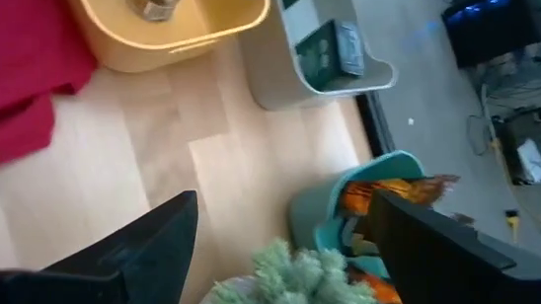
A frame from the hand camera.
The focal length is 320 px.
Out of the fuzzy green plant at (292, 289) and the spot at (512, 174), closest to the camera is the fuzzy green plant at (292, 289).
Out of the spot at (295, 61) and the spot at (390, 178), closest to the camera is the spot at (295, 61).
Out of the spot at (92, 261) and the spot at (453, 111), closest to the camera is the spot at (92, 261).
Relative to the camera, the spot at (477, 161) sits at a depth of 8.2 feet.
